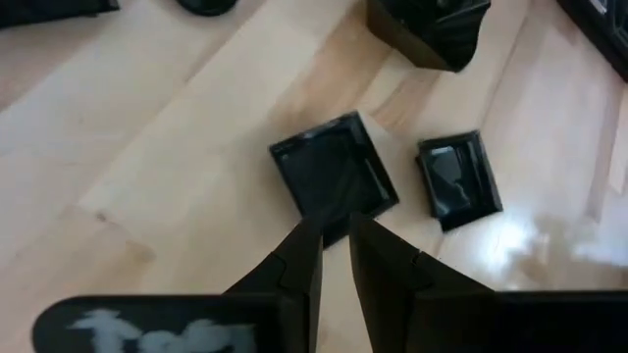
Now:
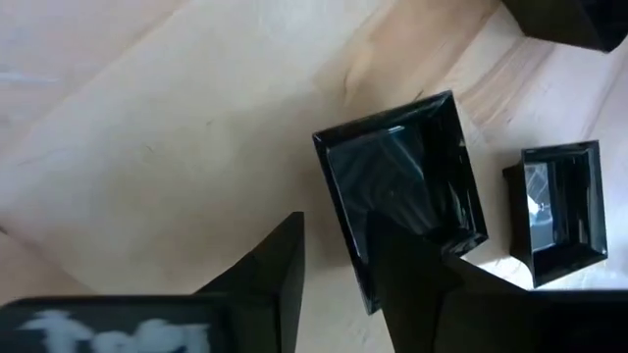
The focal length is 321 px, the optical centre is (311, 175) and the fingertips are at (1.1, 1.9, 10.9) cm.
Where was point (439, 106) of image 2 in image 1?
[350, 120]
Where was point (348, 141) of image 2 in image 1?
[292, 149]
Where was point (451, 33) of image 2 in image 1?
[359, 74]
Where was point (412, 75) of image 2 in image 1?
[336, 103]
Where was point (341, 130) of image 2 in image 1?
[285, 143]
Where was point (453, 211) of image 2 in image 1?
[377, 190]
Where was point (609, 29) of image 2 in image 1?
[451, 60]
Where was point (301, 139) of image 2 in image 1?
[262, 152]
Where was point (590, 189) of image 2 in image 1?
[480, 164]
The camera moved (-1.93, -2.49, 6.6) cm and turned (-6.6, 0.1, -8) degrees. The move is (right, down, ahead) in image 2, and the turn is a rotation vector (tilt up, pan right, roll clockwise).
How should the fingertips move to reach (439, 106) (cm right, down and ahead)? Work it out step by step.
In image 1: (350, 120)
Lens distortion: small
Corrected for the turn = (350, 120) rotated by (6.6, -0.1, 8) degrees = (361, 87)
Disparity in x = 361 - 439 = -78 px
Pixels from centre = 361 - 311 = 50 px
Depth = (focal length * move right - pixels from centre * move ahead) / disparity = (321 * (-1.93) - 50 * 6.6) / (-78) = (-619.53 - 330) / (-78) = -949.53 / (-78) = 12.2 cm
Right of the camera = (x - centre x) * depth / focal length = (439 - 311) * 12.2 / 321 = 4.9 cm
Down from the camera = (y - centre y) * depth / focal length = (106 - 175) * 12.2 / 321 = -2.6 cm
From the fingertips = (right, down, depth) - fingertips = (4.9, -2.6, 12.2) - (1.1, 1.9, 10.9) = (3.8, -4.5, 1.3) cm
Between the fingers? no
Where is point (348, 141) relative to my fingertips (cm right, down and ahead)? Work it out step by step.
In image 1: (292, 149)
Lens distortion: small
Corrected for the turn = (292, 149) rotated by (6.6, -0.1, 8) degrees = (298, 109)
Disparity in x = 298 - 348 = -50 px
Pixels from centre = 298 - 311 = -13 px
Depth = (focal length * move right - pixels from centre * move ahead) / disparity = (321 * (-1.93) - (-13) * 6.6) / (-50) = (-619.53 - (-85.8)) / (-50) = -533.73 / (-50) = 10.7 cm
Right of the camera = (x - centre x) * depth / focal length = (348 - 311) * 10.7 / 321 = 1.2 cm
Down from the camera = (y - centre y) * depth / focal length = (141 - 175) * 10.7 / 321 = -1.1 cm
From the fingertips = (right, down, depth) - fingertips = (1.2, -1.1, 10.7) - (1.1, 1.9, 10.9) = (0.1, -3.0, -0.2) cm
Between the fingers? no
